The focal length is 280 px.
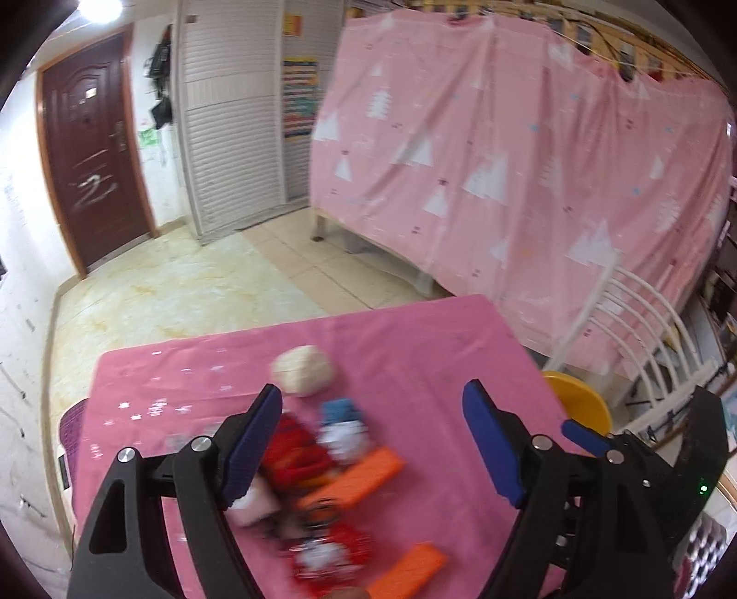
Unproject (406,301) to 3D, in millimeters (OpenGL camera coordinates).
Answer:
(200, 70, -1538)

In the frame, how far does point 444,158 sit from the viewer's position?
1.072m

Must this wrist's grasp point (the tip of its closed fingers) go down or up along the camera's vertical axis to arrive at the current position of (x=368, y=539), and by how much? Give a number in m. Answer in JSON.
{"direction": "down", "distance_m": 0.128}

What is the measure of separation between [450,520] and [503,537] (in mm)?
57

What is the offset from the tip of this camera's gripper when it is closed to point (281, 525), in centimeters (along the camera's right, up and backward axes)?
(-6.5, -12.0, -2.6)

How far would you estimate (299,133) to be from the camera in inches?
74.49

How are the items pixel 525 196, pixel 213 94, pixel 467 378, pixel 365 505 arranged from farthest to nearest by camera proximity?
pixel 213 94 > pixel 525 196 > pixel 467 378 > pixel 365 505

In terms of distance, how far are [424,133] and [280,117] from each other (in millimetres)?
1270

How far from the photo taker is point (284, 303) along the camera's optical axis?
1.459 m

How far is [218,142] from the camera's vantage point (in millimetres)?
1470

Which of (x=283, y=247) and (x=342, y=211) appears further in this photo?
(x=283, y=247)

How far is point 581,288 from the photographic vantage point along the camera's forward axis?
88.4 cm

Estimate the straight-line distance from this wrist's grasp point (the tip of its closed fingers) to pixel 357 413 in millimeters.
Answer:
126

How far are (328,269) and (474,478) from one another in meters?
1.582

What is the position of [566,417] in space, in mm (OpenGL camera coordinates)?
(236, -124, -263)

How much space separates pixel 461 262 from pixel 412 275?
1.214ft

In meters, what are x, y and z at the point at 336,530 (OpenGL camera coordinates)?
(-0.024, -0.155, -0.158)

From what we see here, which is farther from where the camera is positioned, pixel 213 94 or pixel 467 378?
pixel 213 94

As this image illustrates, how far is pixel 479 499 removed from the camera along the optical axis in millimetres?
203

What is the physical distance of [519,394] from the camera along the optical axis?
0.288 metres

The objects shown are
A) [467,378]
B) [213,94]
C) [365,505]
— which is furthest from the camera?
[213,94]

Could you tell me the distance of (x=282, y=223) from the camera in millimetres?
2099

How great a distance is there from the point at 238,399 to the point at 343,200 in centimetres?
146.7

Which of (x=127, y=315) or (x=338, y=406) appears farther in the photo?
(x=127, y=315)

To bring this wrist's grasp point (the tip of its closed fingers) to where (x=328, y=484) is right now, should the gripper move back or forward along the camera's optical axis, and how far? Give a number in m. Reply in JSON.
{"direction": "forward", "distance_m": 0.063}

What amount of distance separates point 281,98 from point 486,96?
151.6cm

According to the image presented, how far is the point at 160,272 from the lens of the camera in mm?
1594
